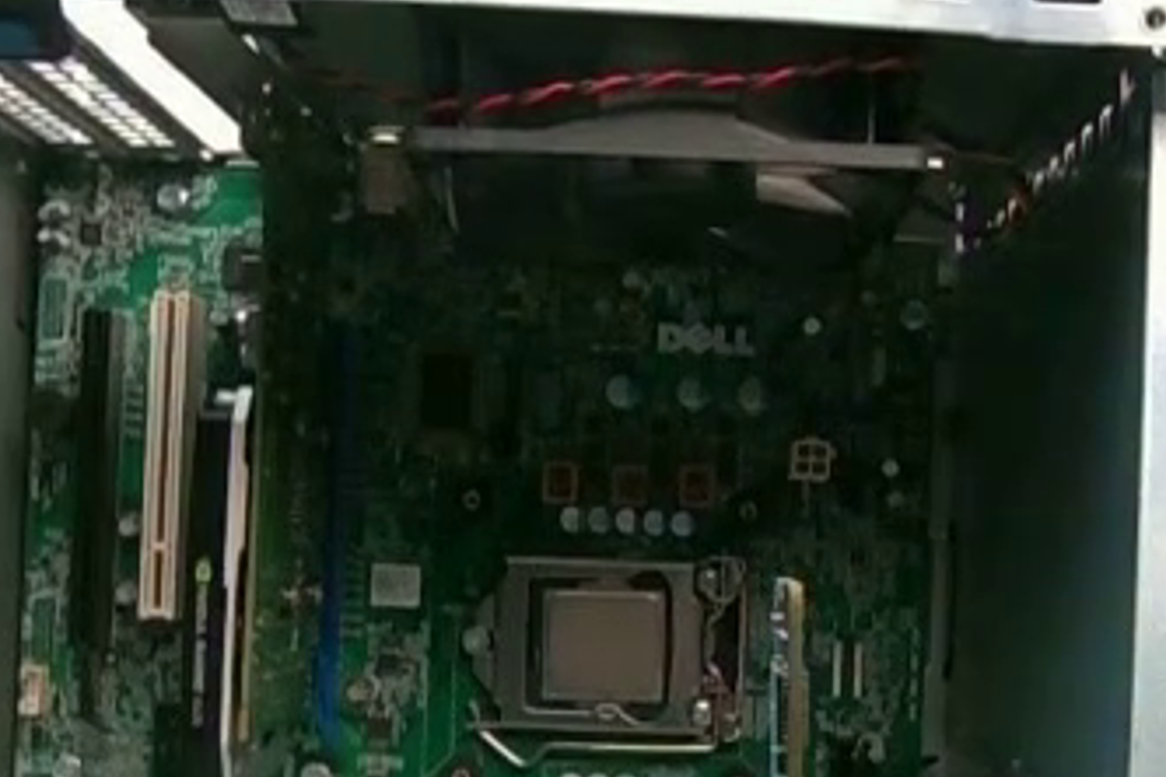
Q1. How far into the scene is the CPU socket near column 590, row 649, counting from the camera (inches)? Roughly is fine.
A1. It's roughly 15 inches from the lens.

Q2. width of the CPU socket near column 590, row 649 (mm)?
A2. Around 47 millimetres, I'd say.

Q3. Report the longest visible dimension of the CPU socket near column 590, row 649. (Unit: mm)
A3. Maybe 72 millimetres.

